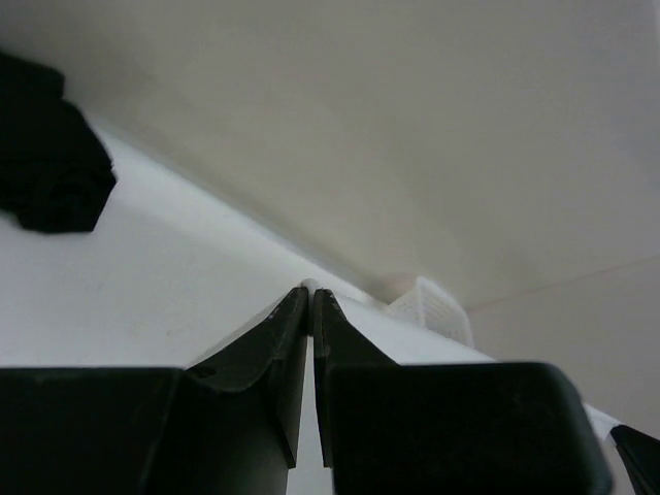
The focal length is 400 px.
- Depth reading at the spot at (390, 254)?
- 0.746 meters
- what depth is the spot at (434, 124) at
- 0.486 meters
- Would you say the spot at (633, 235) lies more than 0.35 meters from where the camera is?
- Yes
